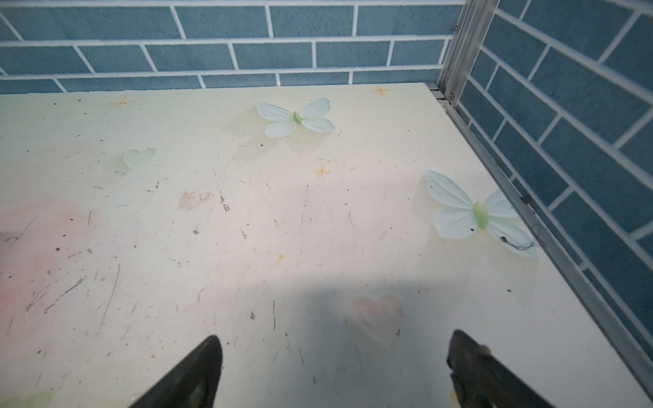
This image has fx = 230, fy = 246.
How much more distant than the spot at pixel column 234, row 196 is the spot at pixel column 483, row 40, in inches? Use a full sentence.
The spot at pixel column 483, row 40 is more remote from the camera than the spot at pixel column 234, row 196 by 4.6 inches.
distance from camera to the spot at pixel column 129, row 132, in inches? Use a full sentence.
The spot at pixel column 129, row 132 is at a depth of 11.6 inches.
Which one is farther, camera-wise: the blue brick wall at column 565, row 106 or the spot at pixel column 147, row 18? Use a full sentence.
Of the blue brick wall at column 565, row 106 and the spot at pixel column 147, row 18, the more distant from the viewpoint is the spot at pixel column 147, row 18.
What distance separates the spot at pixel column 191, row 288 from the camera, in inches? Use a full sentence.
The camera sees the spot at pixel column 191, row 288 at a depth of 6.8 inches.
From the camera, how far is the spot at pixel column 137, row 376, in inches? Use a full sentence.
The scene depth at the spot at pixel column 137, row 376 is 5.5 inches.
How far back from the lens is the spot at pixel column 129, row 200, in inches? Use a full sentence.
The spot at pixel column 129, row 200 sits 8.9 inches from the camera.
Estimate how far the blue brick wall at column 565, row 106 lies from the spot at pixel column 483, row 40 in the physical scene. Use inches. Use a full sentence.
distance from the spot at pixel column 483, row 40 to the blue brick wall at column 565, row 106 is roughly 6.5 inches
